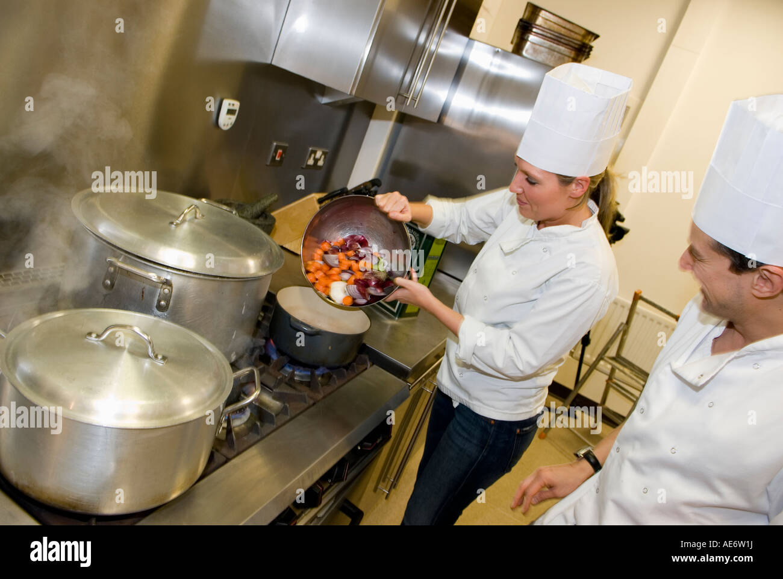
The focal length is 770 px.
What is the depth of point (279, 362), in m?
1.658
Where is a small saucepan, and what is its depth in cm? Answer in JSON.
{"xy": [316, 329], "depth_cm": 165.6}
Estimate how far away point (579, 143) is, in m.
1.552
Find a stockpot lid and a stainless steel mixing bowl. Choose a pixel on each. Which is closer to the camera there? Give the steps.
Stockpot lid: pixel (180, 237), depth ≈ 140.4 cm
Stainless steel mixing bowl: pixel (358, 224), depth ≈ 182.0 cm
Compare the depths: 140.4 < 182.0
Closer: stockpot lid
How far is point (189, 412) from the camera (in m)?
1.153
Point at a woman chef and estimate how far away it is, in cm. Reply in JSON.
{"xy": [516, 286], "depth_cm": 161.6}
